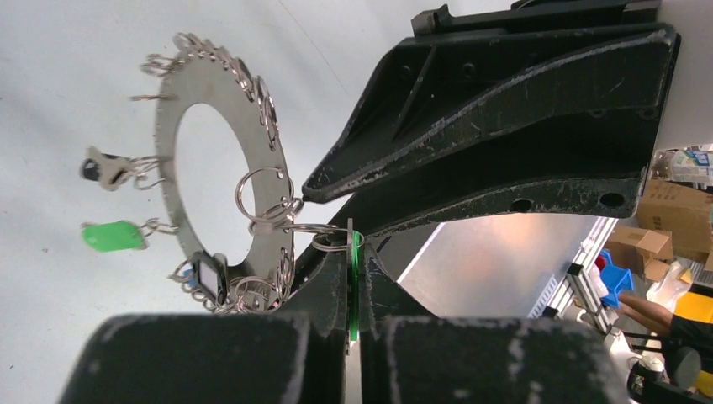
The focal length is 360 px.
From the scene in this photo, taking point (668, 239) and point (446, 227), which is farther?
point (668, 239)

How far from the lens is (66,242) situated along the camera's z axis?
0.323m

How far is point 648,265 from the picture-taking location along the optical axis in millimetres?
2135

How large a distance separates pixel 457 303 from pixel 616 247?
2.088m

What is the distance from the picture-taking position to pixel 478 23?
14.6 centimetres

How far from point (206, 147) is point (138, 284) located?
153 millimetres

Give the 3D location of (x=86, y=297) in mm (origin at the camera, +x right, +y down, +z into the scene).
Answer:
(-257, 89, 337)

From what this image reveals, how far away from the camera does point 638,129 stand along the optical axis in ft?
0.414

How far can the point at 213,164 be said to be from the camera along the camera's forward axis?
38.3 cm

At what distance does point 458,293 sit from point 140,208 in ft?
1.604

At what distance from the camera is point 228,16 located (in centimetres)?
37.2

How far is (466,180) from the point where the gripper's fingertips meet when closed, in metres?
0.054

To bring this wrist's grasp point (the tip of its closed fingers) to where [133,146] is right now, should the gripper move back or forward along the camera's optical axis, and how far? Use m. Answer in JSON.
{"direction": "forward", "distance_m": 0.193}

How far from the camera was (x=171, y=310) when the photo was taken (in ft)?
1.244

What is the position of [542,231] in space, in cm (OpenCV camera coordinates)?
(37.3, 5.8, 73.2)

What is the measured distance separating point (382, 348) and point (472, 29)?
14.6 cm

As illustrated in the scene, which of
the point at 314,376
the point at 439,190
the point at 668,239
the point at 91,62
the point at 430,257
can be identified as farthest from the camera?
the point at 668,239

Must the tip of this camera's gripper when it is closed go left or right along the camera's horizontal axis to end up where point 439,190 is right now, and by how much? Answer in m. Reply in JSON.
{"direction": "right", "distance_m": 0.035}

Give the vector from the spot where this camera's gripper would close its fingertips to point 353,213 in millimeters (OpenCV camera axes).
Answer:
(-1, -14, 8)

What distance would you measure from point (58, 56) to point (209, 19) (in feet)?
0.441

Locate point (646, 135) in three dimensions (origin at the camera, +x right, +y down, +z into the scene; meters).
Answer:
(0.101, -0.023, 0.126)

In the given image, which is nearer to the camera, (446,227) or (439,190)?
(439,190)

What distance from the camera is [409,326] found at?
1.33 inches

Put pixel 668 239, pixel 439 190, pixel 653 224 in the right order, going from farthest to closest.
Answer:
1. pixel 653 224
2. pixel 668 239
3. pixel 439 190

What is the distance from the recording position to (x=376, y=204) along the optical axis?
157 millimetres

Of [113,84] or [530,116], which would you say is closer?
[530,116]

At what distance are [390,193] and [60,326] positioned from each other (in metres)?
0.355
